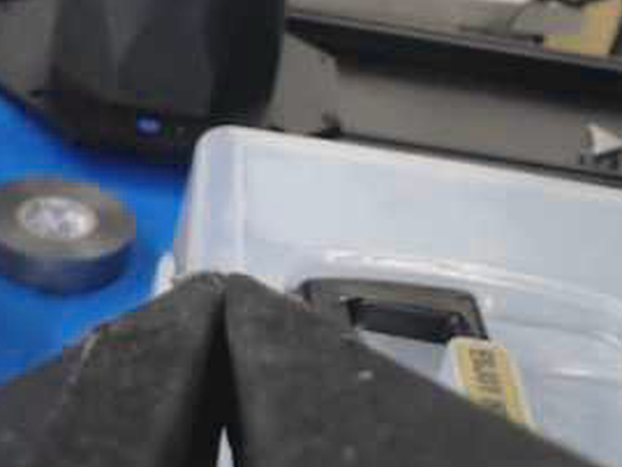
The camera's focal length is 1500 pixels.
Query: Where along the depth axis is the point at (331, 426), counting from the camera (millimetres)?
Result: 105
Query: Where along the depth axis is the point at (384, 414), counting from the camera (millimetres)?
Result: 107
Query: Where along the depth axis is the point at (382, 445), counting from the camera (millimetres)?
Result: 100
